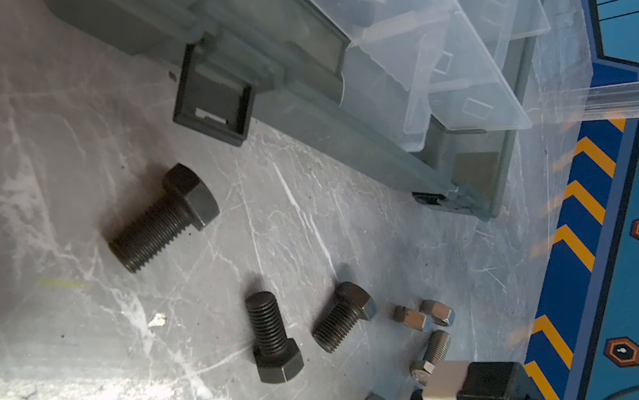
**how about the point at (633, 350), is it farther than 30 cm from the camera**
yep

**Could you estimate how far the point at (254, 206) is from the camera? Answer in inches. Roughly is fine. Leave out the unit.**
7

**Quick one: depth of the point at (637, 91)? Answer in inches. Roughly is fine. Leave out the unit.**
30

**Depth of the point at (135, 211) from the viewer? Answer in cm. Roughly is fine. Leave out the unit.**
13

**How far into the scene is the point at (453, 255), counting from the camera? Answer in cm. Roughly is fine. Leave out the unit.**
38

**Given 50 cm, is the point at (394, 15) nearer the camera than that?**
yep

